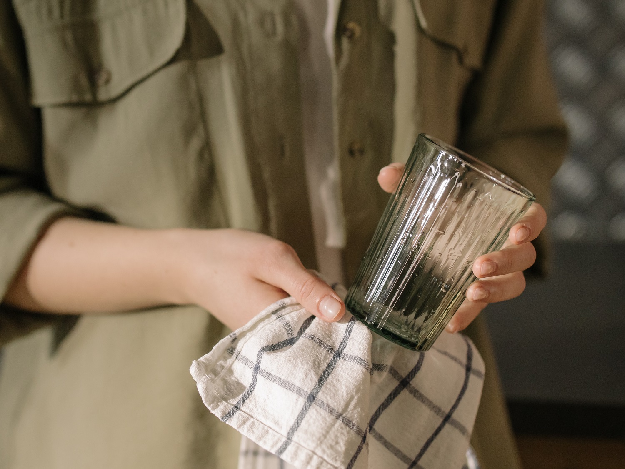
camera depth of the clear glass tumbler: 36.4 cm
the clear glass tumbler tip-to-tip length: 12.0 cm
